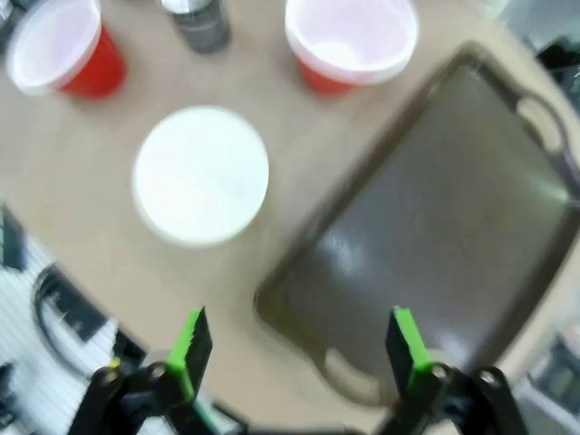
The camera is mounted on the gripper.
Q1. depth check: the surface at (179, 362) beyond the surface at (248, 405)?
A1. No

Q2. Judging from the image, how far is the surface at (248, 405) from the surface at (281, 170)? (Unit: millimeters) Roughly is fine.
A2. Around 258mm

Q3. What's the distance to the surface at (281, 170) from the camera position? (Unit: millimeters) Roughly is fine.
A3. Around 311mm

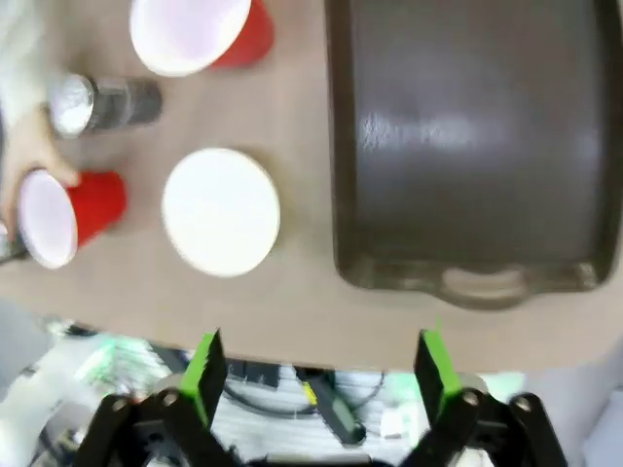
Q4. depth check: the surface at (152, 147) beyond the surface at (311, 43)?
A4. Yes

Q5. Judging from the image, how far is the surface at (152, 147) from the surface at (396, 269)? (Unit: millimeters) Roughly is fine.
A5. Around 288mm

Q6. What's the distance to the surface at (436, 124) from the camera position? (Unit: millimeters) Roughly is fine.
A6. Around 284mm

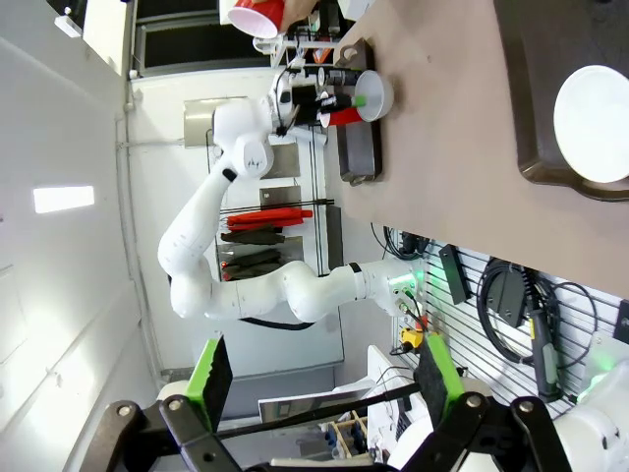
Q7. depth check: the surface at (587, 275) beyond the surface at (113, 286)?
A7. No

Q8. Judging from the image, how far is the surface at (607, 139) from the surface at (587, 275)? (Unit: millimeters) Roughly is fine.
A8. Around 165mm

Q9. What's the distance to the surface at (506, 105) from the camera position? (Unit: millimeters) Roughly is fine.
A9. Around 432mm

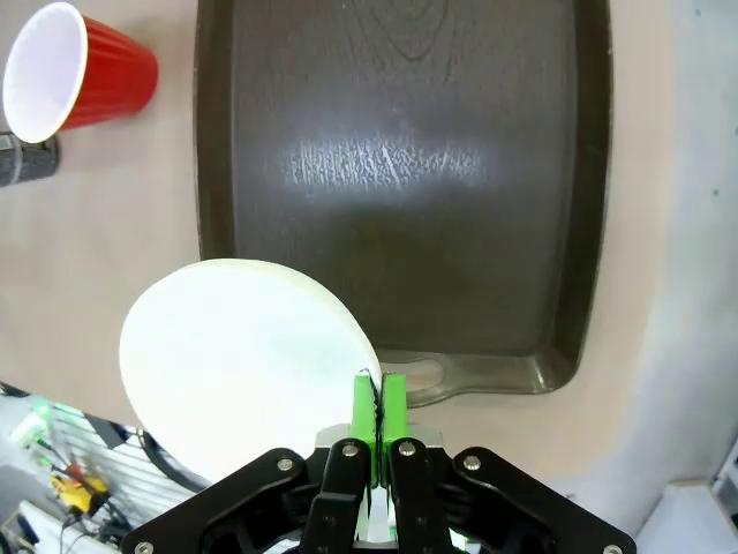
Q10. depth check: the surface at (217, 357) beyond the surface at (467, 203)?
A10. No

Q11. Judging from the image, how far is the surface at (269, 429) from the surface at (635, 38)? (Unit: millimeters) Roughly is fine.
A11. Around 351mm

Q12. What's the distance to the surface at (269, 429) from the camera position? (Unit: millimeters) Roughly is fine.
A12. Around 176mm

